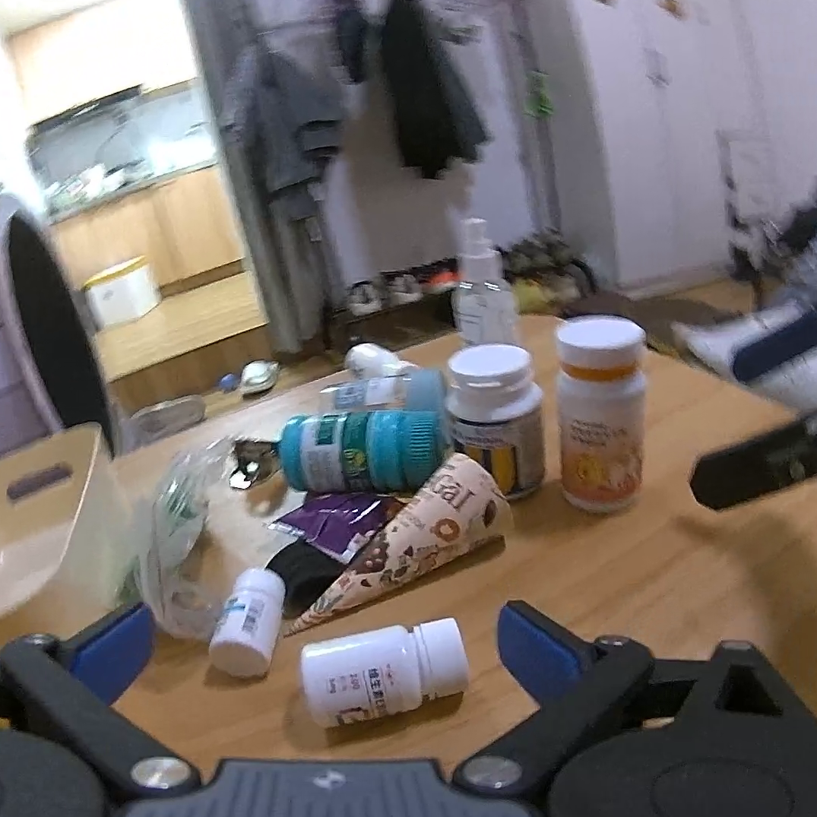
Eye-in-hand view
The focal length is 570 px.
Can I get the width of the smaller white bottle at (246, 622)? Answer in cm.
2.7cm
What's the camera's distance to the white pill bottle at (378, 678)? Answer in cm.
Looks like 19.3cm.
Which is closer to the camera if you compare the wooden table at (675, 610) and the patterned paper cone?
The wooden table is nearer.
